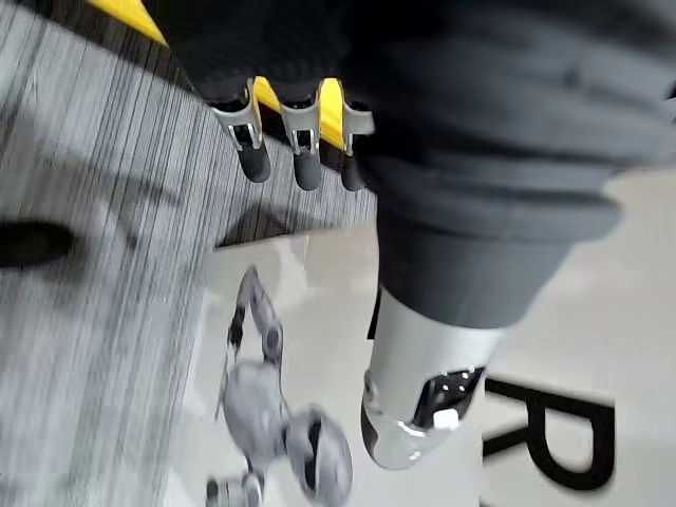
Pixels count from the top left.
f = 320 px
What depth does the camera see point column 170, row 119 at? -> Somewhere near 56.0 centimetres.
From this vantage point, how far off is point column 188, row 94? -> The camera is 58.0 centimetres from point column 188, row 94.
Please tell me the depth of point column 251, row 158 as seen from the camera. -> Roughly 17.1 centimetres from the viewpoint.
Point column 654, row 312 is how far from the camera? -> Around 13.8 centimetres.
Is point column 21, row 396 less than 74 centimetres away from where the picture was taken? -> Yes.
